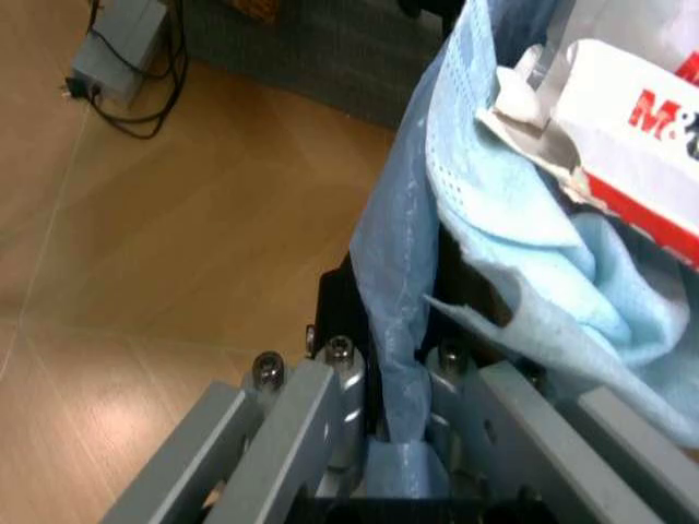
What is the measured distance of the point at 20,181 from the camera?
0.791 m

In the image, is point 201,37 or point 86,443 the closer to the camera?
point 86,443

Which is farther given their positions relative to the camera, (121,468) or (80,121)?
(80,121)

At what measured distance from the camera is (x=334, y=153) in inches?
41.72

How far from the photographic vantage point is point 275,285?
0.897 m

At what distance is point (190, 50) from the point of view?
99.3 cm

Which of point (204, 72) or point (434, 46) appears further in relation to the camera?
point (434, 46)

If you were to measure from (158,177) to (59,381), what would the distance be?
39.8 cm

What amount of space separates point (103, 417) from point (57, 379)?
0.107 metres

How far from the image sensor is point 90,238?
80.0 centimetres

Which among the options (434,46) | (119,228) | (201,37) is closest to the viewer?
(119,228)

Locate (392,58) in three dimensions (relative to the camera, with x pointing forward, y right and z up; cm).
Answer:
(109.2, 14.1, 47.3)

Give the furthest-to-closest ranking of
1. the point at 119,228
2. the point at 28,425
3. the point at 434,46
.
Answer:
the point at 434,46, the point at 119,228, the point at 28,425

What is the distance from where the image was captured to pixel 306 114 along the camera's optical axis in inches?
42.14

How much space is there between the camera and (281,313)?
88.1 centimetres

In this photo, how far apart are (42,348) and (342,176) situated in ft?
2.501

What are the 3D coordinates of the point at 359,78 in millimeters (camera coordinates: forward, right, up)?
(1035, 38, 405)

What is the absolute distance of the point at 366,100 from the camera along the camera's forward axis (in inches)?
42.43

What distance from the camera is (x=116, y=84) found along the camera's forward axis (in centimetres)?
87.5

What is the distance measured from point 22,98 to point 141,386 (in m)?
0.605

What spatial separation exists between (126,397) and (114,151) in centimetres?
45.5

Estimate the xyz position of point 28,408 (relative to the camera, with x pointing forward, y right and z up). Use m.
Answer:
(0.685, -0.618, -0.213)

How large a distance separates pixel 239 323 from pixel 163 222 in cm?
26.4
